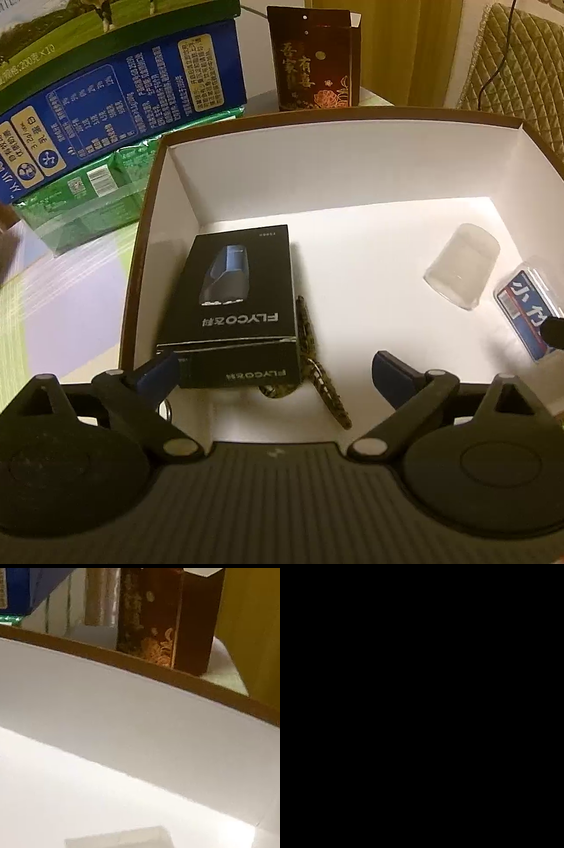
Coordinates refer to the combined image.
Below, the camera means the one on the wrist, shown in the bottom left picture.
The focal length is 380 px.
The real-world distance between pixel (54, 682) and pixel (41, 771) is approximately 8.2 centimeters.
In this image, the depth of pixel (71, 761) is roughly 34.5 centimeters.
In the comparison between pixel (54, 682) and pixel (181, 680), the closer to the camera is pixel (181, 680).
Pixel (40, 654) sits 30.2 centimeters from the camera.
